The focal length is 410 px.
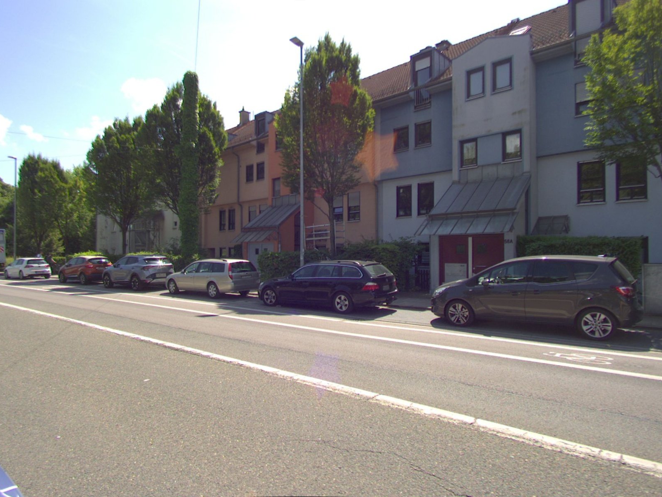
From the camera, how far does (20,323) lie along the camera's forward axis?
8.39 metres

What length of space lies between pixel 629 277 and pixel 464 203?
25.6 feet

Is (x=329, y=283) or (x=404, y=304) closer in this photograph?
(x=329, y=283)

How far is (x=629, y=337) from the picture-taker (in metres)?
8.48

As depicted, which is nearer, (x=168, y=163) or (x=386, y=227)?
(x=386, y=227)

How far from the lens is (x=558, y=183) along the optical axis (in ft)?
51.9

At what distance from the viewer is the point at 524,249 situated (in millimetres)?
14136

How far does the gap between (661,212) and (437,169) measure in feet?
25.7

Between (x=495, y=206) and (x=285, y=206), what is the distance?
40.6 feet

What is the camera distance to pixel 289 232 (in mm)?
22278

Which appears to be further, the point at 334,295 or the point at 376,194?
the point at 376,194

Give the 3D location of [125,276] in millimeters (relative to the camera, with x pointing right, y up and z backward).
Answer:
(-9668, -1274, -18866)

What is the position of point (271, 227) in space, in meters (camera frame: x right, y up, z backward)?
(-3.17, 1.06, -21.64)

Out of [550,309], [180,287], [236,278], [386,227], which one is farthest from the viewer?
[386,227]

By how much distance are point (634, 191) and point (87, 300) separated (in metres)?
21.5

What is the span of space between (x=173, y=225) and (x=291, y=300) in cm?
2456

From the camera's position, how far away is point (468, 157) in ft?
56.4

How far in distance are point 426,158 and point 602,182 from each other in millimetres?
6708

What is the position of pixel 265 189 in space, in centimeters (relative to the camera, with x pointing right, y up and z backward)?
(-422, 365, -2625)

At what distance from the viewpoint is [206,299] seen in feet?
51.1

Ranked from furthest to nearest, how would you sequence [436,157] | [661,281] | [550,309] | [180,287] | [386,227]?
1. [386,227]
2. [436,157]
3. [180,287]
4. [661,281]
5. [550,309]

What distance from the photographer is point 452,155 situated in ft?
59.6

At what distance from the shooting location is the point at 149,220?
3442cm
